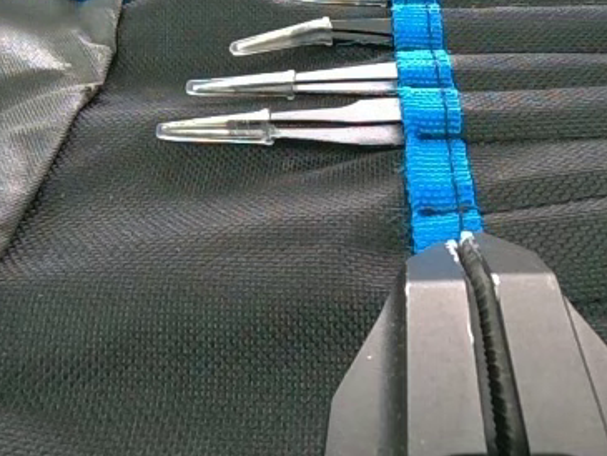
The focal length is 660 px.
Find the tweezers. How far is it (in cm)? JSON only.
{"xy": [325, 32], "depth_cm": 16.6}
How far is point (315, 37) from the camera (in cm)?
16.6
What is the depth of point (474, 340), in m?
0.068
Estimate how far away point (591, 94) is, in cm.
14.9
